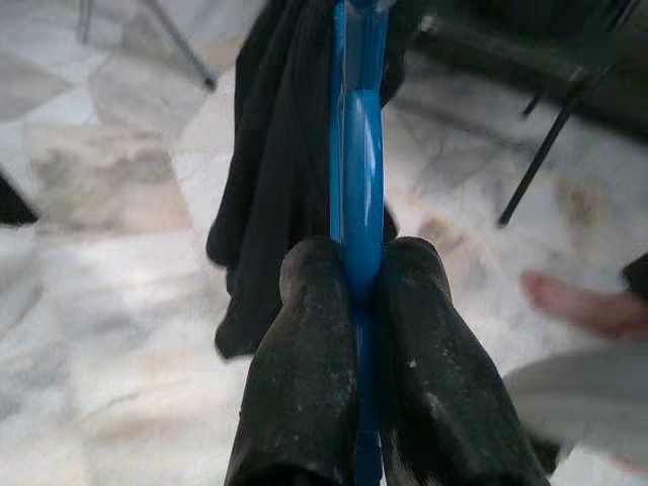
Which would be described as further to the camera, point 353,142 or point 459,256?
point 459,256

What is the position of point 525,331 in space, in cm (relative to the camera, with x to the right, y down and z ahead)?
(41.9, 19.0, 85.2)

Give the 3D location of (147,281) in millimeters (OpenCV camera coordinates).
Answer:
(-353, 81, 805)

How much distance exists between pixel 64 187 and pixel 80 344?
0.37 meters

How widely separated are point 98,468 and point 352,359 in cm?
76.4

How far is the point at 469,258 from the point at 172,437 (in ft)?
2.25

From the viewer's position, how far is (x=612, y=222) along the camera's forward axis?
101.8cm

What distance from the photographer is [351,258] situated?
0.268 feet

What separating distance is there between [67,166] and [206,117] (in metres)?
0.33

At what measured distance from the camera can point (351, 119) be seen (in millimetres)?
83

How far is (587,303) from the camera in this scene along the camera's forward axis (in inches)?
34.87

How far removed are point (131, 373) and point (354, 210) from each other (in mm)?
761

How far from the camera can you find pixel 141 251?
0.84 metres

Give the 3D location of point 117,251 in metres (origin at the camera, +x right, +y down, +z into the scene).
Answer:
(-0.424, 0.021, 0.830)

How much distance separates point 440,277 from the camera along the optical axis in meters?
0.08

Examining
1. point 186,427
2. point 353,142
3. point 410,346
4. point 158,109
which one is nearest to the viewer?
point 410,346

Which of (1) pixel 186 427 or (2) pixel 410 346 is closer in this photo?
(2) pixel 410 346

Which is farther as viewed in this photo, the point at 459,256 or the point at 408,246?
the point at 459,256

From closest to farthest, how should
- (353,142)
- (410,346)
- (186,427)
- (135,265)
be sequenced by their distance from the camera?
(410,346) → (353,142) → (186,427) → (135,265)

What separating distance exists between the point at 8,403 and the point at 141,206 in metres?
0.42

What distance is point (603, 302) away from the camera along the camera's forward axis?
877 mm

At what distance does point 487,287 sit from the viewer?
34.94 inches

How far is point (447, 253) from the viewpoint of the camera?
2.999 ft
